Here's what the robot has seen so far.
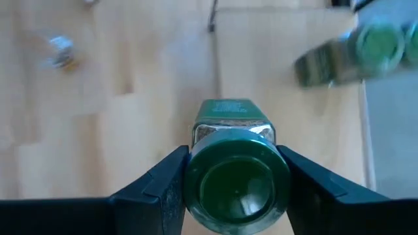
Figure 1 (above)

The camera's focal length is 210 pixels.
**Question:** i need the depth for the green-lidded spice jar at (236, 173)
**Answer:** 7.7cm

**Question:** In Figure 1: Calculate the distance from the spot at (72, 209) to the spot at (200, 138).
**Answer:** 6.5cm

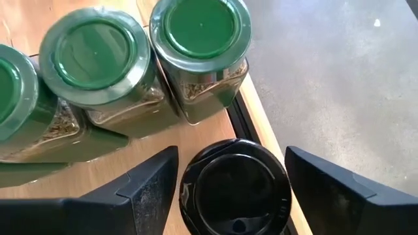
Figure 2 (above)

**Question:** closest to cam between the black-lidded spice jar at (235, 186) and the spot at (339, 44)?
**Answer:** the black-lidded spice jar at (235, 186)

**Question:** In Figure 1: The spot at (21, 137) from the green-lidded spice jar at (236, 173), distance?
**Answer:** 33.1cm

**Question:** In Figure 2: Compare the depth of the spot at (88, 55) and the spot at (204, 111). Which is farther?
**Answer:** the spot at (204, 111)

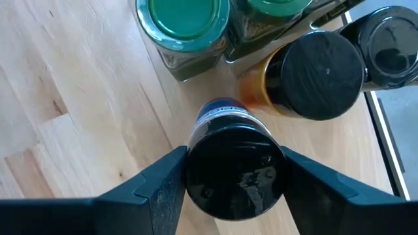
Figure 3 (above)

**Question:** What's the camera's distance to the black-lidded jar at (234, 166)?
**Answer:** 8.7cm

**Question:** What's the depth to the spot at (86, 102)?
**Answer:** 24.2cm

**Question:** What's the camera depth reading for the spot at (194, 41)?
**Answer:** 10.0cm

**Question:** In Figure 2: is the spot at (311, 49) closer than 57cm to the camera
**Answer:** no

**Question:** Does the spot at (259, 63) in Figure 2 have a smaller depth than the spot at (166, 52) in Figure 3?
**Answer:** no

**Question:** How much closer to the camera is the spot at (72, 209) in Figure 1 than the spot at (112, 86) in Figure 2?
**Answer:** 4.8cm

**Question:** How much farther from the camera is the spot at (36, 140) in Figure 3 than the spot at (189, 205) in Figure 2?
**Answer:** 15.6cm

